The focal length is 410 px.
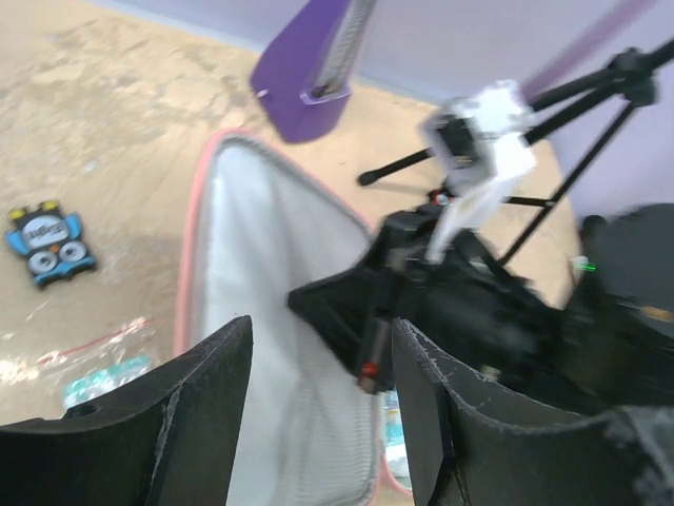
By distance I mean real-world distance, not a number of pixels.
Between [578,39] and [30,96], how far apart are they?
768mm

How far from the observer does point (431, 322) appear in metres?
0.20

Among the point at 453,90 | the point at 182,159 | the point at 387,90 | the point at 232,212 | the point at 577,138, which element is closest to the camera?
the point at 232,212

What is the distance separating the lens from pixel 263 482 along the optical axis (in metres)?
0.22

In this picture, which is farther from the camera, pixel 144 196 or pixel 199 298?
pixel 144 196

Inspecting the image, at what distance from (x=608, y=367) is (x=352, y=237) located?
0.27 meters

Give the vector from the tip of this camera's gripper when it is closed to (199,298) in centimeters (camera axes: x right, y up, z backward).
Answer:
(-6.7, 0.2, -6.5)

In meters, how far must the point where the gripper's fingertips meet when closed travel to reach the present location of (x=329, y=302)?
0.11

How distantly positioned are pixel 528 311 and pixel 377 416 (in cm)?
21.7

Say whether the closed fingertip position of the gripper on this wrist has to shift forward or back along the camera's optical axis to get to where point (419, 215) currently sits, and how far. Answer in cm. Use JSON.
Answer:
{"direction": "forward", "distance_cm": 6.4}

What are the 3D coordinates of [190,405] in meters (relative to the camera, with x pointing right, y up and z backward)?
(-0.032, -0.031, -0.086)

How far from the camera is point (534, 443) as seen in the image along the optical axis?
43 mm

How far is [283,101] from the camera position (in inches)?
19.56

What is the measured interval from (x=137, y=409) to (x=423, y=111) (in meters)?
0.70

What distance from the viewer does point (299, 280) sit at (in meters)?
0.30

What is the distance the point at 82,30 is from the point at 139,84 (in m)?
0.08

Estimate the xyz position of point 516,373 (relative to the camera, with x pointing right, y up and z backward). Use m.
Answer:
(0.076, -0.052, -0.180)

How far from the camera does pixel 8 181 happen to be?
1.178 feet

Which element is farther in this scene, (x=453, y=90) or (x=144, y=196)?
(x=453, y=90)

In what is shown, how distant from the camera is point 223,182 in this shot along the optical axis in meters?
0.25

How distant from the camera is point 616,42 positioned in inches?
27.03

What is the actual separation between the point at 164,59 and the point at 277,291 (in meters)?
0.36

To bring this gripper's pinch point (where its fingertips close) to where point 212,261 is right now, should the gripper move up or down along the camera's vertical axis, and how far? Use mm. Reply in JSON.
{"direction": "up", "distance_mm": 21}

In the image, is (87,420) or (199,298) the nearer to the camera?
(87,420)

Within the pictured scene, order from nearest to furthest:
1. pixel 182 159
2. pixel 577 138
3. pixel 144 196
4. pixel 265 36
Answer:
pixel 144 196
pixel 182 159
pixel 265 36
pixel 577 138

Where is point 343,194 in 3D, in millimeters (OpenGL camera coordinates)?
(0, 82, -548)

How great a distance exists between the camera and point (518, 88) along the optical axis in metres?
0.75
